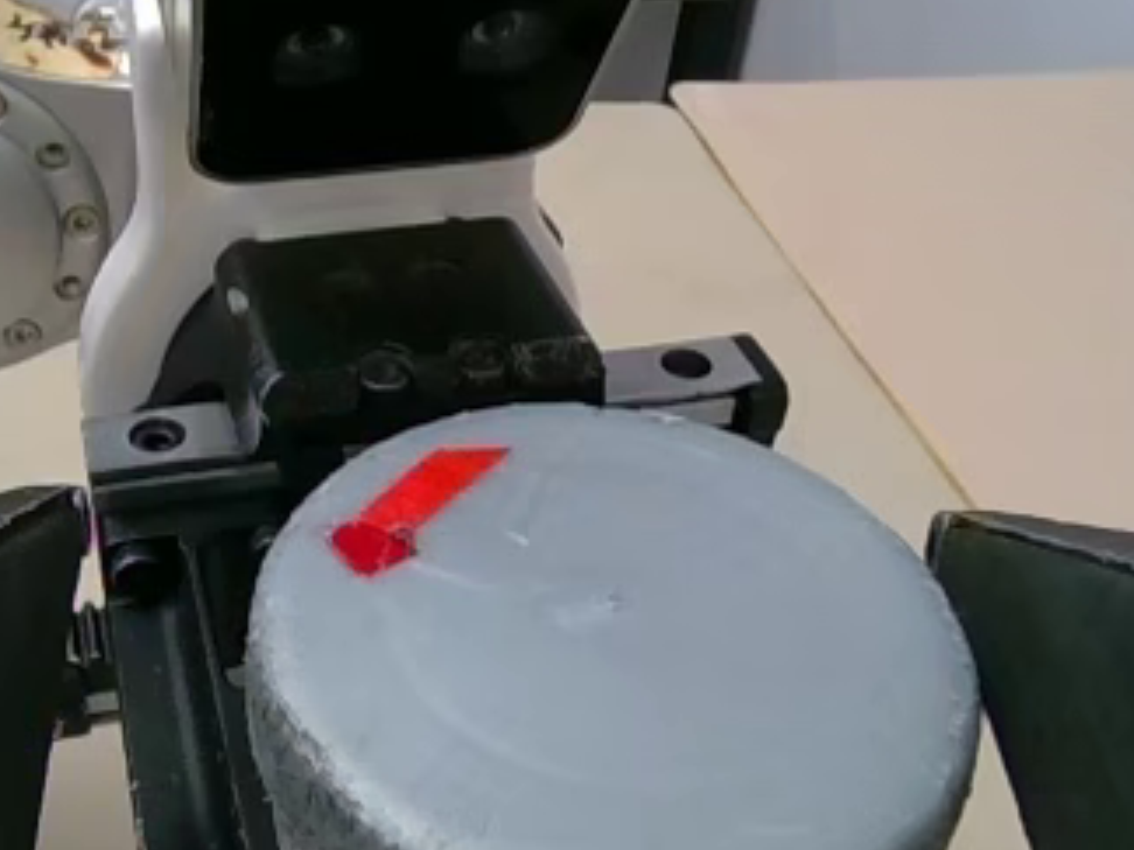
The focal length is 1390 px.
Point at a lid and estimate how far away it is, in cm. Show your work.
Position in the image: (607, 641)
Endpoints: (251, 689), (975, 724)
Size in pixels = sqrt((975 - 251)^2 + (724 - 689)^2) = 725 px
Physical size ≈ 4.3 cm
Distance = focal length * physical size / size in pixels = 1390 * 4.3 / 725 = 8.2 cm
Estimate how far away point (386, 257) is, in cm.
14.6
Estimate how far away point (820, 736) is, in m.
0.08
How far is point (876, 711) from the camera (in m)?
0.08
